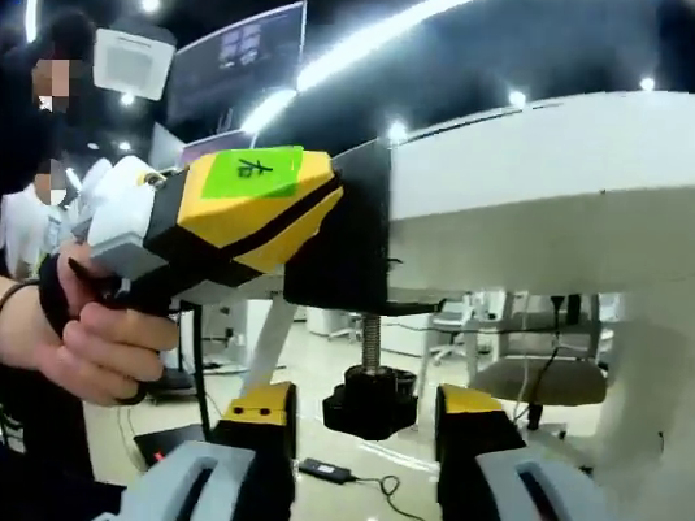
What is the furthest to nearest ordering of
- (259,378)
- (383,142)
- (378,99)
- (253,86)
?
(378,99) → (253,86) → (259,378) → (383,142)

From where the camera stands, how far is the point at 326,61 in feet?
6.475

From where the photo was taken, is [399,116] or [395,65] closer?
[395,65]

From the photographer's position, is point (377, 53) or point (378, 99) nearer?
point (377, 53)

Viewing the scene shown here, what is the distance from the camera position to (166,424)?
876 mm

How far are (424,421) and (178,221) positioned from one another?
155.6 centimetres

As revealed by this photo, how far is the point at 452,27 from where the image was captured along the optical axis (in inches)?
64.28

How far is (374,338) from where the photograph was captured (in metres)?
0.100

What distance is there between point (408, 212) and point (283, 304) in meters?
0.518

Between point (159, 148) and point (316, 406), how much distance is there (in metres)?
1.804

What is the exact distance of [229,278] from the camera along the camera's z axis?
10.7cm

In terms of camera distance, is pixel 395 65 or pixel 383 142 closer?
pixel 383 142

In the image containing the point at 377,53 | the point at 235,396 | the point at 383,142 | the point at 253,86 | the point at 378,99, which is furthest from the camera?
the point at 378,99

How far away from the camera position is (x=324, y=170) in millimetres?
79

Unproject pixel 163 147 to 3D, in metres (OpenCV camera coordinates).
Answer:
(-1.092, -0.643, 1.240)

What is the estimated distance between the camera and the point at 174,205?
2.86 inches

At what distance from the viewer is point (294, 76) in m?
0.659

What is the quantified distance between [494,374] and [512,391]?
10.4 centimetres

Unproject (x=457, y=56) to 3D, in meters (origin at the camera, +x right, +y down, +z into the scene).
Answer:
(1.025, -1.977, 1.955)

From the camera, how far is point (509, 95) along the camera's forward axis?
2241 millimetres

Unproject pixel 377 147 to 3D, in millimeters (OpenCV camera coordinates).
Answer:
(9, -35, 80)

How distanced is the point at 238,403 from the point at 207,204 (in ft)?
0.221

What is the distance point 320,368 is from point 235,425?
2458 millimetres
